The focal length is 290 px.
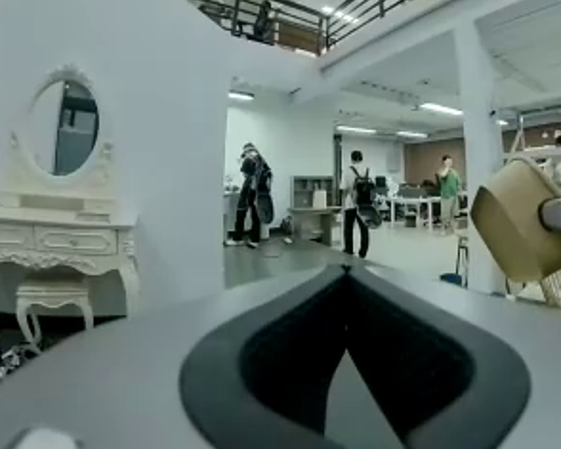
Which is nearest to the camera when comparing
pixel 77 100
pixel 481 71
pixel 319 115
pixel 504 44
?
pixel 77 100

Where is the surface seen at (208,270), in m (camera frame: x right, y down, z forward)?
(-0.475, 0.312, 2.029)

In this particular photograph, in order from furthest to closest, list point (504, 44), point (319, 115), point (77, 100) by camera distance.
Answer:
point (319, 115)
point (504, 44)
point (77, 100)

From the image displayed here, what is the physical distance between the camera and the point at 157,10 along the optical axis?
1.550 metres

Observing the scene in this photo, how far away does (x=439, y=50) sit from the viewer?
2343mm

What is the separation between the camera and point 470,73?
69.08 inches

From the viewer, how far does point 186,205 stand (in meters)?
1.900

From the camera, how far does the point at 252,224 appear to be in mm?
4113

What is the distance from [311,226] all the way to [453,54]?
11.146 ft

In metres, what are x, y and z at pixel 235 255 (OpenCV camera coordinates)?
(-0.549, 0.380, 3.733)

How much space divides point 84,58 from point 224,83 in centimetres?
92.1

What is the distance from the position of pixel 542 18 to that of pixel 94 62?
3.849m

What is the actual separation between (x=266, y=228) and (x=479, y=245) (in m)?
3.091

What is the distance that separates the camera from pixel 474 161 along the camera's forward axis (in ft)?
6.197

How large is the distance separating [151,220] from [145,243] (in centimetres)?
14.3

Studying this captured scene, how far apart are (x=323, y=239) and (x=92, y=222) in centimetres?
389.8

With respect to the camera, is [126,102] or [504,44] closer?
[126,102]

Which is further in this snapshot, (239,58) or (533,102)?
(239,58)

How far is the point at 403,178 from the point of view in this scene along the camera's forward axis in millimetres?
6111

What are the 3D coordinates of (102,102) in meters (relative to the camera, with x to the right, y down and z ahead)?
(-1.099, -0.647, 1.547)

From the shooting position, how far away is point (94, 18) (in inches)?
55.00

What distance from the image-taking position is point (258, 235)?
4.215 m
